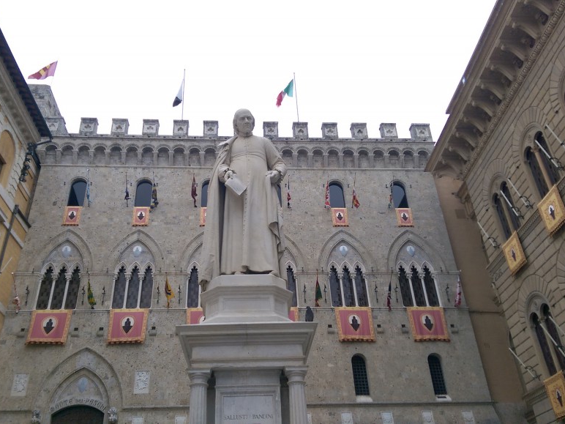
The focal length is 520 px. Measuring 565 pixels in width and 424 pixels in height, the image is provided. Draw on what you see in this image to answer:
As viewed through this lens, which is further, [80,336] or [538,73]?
[80,336]

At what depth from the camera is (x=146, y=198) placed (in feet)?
75.6

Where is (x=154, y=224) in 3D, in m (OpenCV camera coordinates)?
(-5.41, 0.53, 21.96)

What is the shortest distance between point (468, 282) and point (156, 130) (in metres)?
15.4

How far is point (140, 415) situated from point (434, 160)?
47.4 ft

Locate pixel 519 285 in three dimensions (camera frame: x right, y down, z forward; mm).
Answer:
(7308, 2257, 16491)

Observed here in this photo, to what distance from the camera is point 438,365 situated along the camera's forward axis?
20057 mm

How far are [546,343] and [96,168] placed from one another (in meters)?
18.7

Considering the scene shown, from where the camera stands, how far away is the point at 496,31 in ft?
52.3

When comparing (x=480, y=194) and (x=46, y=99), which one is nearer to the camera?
(x=480, y=194)

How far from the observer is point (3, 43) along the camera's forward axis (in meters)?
18.1

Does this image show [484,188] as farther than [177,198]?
No

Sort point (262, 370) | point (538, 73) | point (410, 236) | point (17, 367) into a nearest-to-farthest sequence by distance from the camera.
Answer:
point (262, 370)
point (538, 73)
point (17, 367)
point (410, 236)

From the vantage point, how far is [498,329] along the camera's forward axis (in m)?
21.0

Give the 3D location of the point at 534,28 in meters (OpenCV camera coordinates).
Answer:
(7.11, -5.19, 15.13)

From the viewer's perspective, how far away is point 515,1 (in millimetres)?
14859

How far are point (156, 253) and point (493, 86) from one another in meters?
13.8

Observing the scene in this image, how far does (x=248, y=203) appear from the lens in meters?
7.52

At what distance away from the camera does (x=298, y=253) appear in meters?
21.6

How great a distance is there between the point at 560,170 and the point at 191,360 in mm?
12230

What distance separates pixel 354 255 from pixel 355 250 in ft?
0.78

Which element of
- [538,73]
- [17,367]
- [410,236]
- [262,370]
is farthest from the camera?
[410,236]

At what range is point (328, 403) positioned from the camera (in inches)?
728
